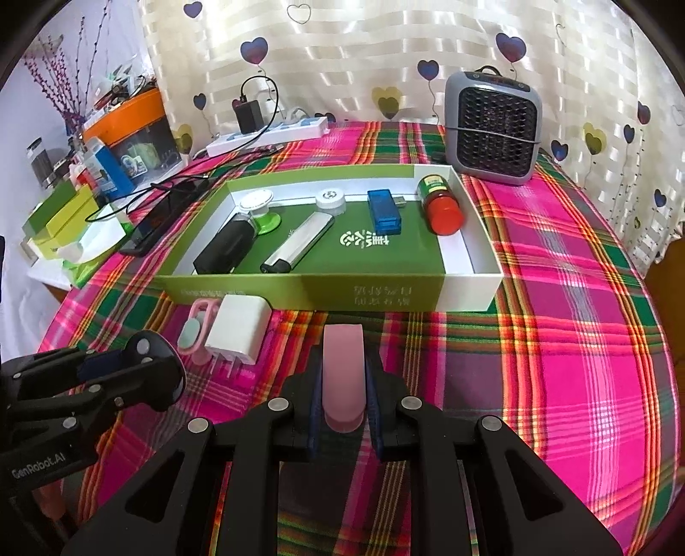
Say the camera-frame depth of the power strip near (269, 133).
Close to 42.2 cm.
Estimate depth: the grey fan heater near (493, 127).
21.4 cm or so.
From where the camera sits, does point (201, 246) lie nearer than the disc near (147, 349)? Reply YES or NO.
NO.
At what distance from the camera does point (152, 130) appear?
The camera is 39.3 cm from point (152, 130).
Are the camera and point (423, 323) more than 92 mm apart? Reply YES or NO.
YES.
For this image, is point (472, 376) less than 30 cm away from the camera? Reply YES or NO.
YES.
